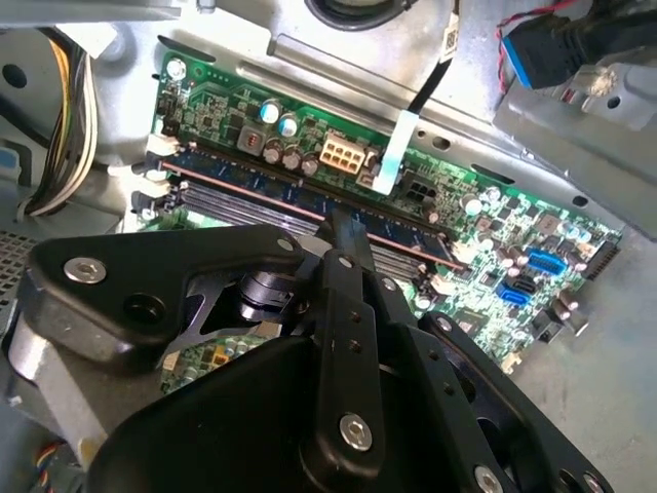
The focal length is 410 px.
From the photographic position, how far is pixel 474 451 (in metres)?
0.07

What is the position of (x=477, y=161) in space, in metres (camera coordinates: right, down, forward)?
(0.076, -0.042, 0.204)

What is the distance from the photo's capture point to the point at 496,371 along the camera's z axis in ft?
0.34

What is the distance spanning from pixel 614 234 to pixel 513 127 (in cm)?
9.4

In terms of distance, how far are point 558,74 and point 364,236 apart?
86 millimetres

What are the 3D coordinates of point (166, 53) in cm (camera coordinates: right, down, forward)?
(-6.8, -8.1, 17.1)

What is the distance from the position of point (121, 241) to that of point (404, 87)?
0.15 metres

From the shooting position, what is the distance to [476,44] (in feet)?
0.59

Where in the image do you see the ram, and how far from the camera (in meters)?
(247, 182), 0.170 meters

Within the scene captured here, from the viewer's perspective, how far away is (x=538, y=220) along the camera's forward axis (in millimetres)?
208

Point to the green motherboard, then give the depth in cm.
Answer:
[513,221], 21.1 cm

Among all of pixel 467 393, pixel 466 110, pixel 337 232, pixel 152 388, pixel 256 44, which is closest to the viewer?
pixel 152 388

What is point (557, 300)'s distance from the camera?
234 millimetres

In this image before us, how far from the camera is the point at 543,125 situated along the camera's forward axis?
0.503 feet

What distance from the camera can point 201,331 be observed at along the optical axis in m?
0.10

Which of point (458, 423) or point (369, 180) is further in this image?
point (369, 180)

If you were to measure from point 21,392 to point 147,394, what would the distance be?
0.089 ft

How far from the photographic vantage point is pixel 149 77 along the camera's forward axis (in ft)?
0.60

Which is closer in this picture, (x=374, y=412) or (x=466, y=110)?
(x=374, y=412)
